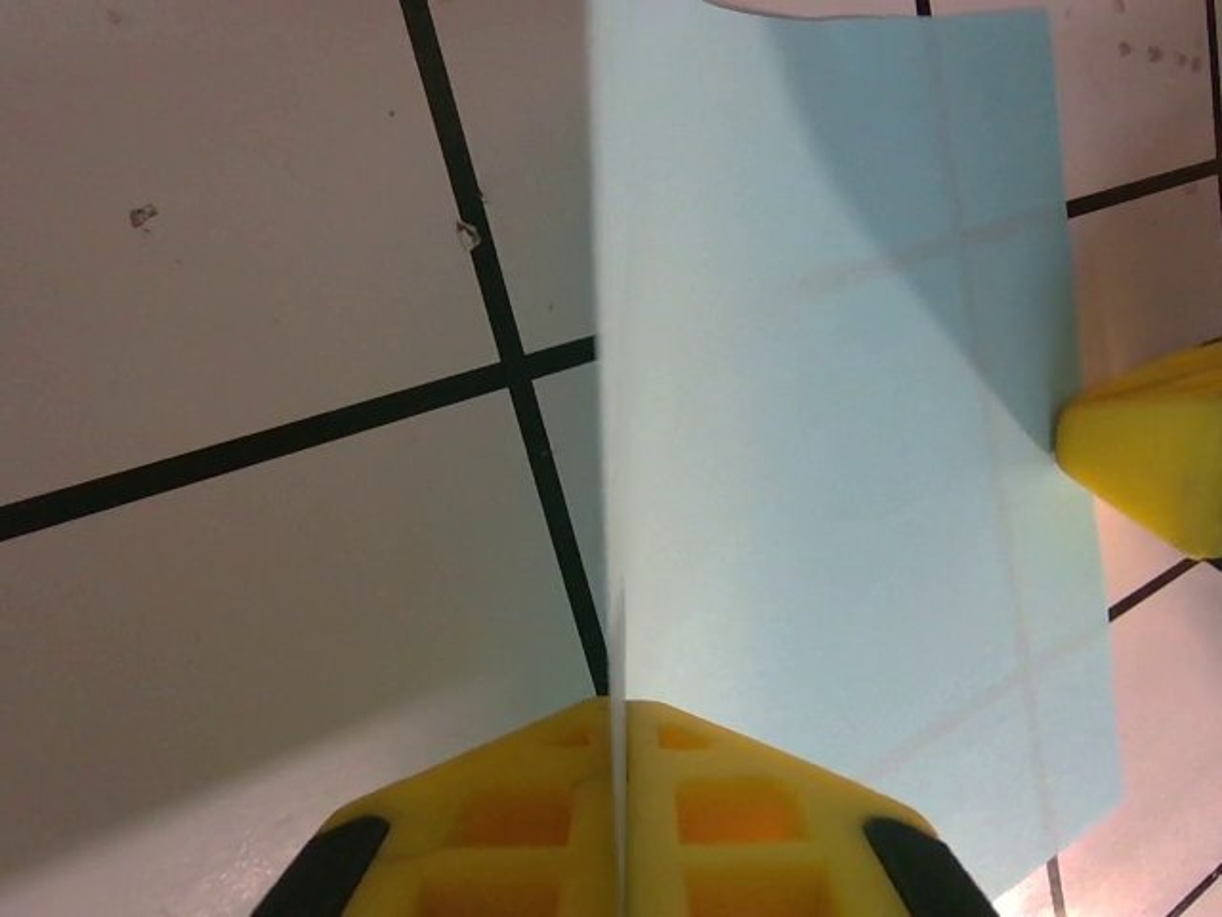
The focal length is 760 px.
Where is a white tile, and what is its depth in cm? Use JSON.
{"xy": [201, 631], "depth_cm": 10.0}
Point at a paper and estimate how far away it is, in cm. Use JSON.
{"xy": [854, 577], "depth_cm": 15.0}
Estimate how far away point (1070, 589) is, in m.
0.18
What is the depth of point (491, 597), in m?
0.12
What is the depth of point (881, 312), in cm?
14.6
